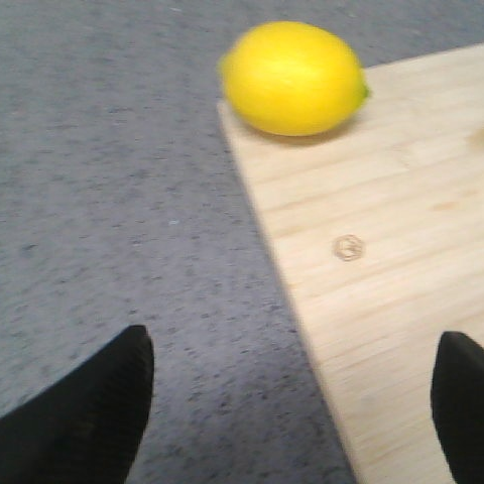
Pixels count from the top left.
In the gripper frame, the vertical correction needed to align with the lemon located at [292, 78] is 2.0 inches up.
